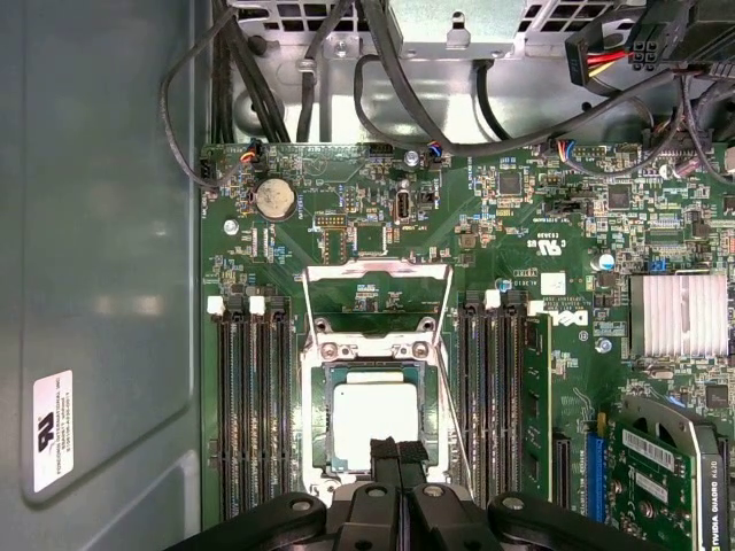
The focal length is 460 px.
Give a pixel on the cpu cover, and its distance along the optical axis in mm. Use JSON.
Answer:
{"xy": [372, 271], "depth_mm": 236}

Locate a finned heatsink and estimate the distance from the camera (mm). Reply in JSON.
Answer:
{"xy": [683, 315], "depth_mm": 230}

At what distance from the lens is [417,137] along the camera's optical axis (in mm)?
252

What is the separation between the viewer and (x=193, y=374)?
0.229 m

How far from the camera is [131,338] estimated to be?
0.562 ft

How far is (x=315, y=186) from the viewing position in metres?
0.238

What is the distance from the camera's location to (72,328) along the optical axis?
0.447 feet

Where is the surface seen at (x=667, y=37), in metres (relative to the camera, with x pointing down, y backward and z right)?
(-0.083, -0.153, 0.102)

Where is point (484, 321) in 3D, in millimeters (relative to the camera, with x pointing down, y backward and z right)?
(21, -234, 60)

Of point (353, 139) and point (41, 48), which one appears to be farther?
point (353, 139)

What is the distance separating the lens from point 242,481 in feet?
0.765

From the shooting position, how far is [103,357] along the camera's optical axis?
153mm

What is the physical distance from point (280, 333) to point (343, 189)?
81mm

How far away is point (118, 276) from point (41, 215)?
0.043m

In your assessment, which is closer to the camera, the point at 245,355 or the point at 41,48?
the point at 41,48

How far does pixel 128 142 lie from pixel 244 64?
102 mm

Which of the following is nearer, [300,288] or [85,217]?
[85,217]

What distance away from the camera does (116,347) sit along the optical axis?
0.161 metres

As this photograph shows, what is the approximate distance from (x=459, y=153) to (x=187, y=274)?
14.9 cm

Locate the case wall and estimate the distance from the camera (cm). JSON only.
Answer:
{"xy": [102, 287], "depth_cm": 15.2}
